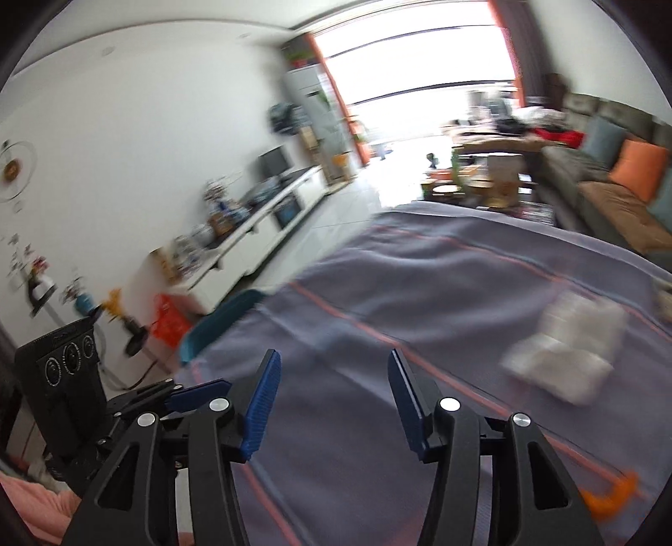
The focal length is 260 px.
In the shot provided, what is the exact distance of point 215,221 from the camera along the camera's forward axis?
1.83 metres

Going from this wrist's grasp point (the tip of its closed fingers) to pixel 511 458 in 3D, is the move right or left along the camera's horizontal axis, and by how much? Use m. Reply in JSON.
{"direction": "right", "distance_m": 0.050}

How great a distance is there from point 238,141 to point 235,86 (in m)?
0.75

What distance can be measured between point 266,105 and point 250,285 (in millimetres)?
2214

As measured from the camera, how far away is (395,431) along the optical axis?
0.15 m

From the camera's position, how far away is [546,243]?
8.30 inches

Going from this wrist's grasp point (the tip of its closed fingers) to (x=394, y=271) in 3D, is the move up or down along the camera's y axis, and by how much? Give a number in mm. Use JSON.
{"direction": "up", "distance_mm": 55}

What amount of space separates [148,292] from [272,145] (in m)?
2.05

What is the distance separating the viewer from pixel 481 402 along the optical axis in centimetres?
14.3

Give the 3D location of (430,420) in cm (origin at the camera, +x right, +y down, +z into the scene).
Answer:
(3.1, 4.1, 6.9)

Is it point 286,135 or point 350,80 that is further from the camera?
point 350,80

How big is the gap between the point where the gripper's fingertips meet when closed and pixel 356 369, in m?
0.08

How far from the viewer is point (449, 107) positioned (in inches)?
127.32

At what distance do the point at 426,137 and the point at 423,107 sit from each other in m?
0.59

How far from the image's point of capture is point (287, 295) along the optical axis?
31.3cm

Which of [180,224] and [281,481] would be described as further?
[180,224]

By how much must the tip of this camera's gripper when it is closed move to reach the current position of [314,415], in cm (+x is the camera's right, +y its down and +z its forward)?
(-1.4, 6.2, 5.4)

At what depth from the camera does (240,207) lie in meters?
2.06

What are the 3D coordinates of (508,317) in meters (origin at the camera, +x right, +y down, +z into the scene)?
(0.148, 0.024, 0.178)

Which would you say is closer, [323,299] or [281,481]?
[281,481]

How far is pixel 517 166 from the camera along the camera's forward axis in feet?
2.37

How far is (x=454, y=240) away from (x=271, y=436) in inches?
10.84

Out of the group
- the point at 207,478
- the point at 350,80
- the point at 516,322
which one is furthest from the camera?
the point at 350,80

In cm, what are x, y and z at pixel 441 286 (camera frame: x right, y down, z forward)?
(10.4, -0.3, 23.2)

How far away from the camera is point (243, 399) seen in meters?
0.08

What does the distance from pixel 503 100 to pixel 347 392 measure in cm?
433.2

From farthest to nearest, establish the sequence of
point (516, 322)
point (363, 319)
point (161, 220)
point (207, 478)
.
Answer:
1. point (161, 220)
2. point (363, 319)
3. point (516, 322)
4. point (207, 478)
